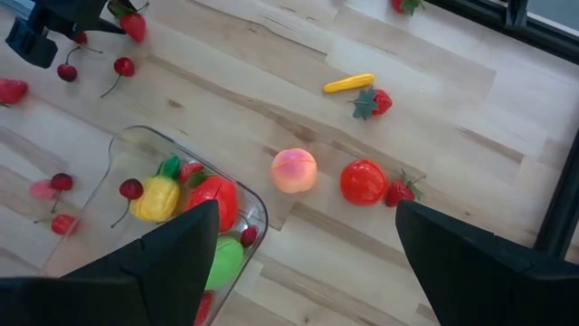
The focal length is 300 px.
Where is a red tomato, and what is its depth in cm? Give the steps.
Position in the image: (363, 177)
Opposite edges: (340, 182), (387, 182)
Apparent span = 387 - 340 = 47 px
Actual span ≈ 5.2 cm
Distance = focal length · actual span / apparent span = 300 · 5.2 / 47 = 33.2 cm
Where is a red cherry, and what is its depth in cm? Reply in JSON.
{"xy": [63, 222], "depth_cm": 35.6}
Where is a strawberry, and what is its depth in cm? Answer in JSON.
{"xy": [403, 190], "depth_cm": 33.7}
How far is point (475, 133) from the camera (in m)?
0.371
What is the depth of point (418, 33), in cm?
39.1
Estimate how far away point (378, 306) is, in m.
0.347
